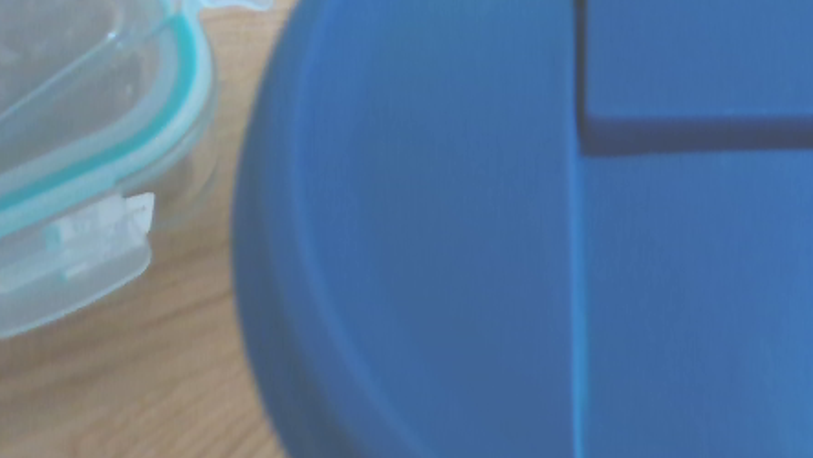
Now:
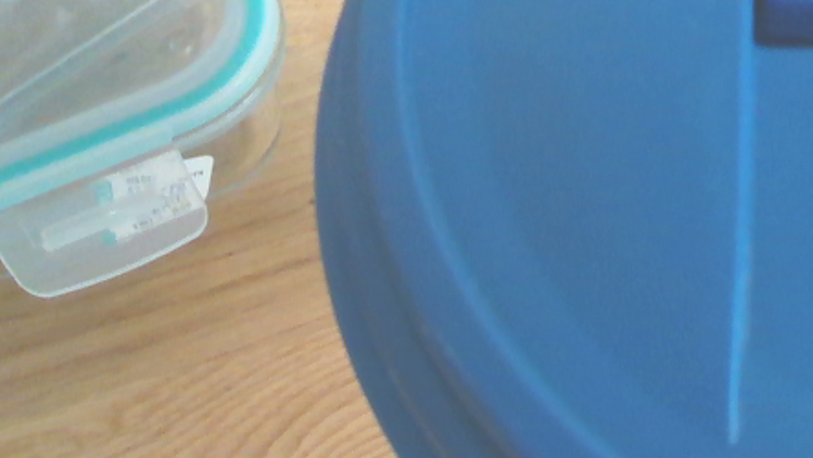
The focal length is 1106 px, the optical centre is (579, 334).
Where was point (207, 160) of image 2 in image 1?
[149, 196]
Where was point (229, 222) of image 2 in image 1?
[173, 253]
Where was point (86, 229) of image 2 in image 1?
[36, 272]
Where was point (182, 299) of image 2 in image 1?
[131, 330]
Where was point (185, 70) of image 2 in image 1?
[125, 117]
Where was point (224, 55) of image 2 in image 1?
[161, 102]
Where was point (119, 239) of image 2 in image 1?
[69, 278]
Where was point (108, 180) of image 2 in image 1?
[56, 225]
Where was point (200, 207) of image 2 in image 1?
[143, 244]
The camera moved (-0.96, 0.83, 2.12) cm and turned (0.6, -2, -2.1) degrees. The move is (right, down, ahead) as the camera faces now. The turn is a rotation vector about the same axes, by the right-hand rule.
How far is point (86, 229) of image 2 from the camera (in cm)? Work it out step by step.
In image 1: (36, 272)
Lens distortion: small
Corrected for the turn = (36, 272) rotated by (-0.6, 2, 2.1) degrees = (86, 266)
Disparity in y = 266 - 229 = 37 px
Pixels from centre = 266 - 334 = -68 px
Depth = (focal length * move down - pixels from centre * move ahead) / disparity = (1106 * 0.83 - (-68) * 2.12) / 37 = (917.98 - (-144.16)) / 37 = 1062.14 / 37 = 28.7 cm
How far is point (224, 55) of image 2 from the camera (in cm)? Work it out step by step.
In image 1: (161, 102)
Lens distortion: small
Corrected for the turn = (161, 102) rotated by (-0.6, 2, 2.1) degrees = (214, 103)
Disparity in y = 103 - 55 = 48 px
Pixels from centre = 103 - 334 = -231 px
Depth = (focal length * move down - pixels from centre * move ahead) / disparity = (1106 * 0.83 - (-231) * 2.12) / 48 = (917.98 - (-489.72)) / 48 = 1407.7 / 48 = 29.3 cm
